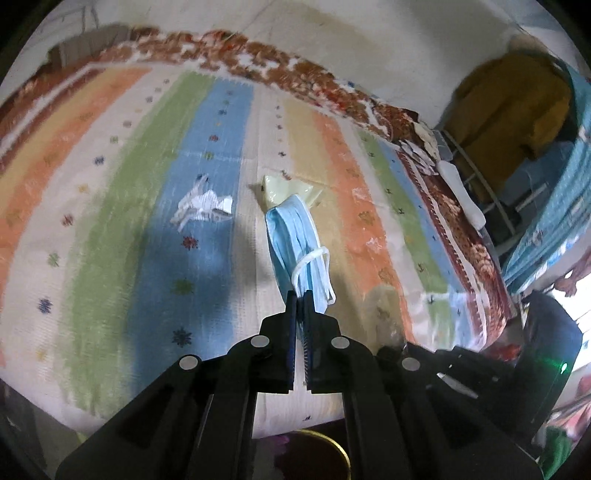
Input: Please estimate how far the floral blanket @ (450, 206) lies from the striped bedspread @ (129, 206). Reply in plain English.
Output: It's about 1.067 m.
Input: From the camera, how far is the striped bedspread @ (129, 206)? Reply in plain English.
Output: Maybe 0.244 m.
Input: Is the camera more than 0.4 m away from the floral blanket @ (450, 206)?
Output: yes
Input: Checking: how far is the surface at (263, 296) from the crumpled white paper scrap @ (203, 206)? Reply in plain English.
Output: Close to 0.152 m.
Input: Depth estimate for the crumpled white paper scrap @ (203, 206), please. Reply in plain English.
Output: The crumpled white paper scrap @ (203, 206) sits about 0.300 m away.
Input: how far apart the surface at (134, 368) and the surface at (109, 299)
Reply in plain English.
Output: It's about 0.081 m.
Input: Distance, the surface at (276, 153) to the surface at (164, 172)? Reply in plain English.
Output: 0.234 m
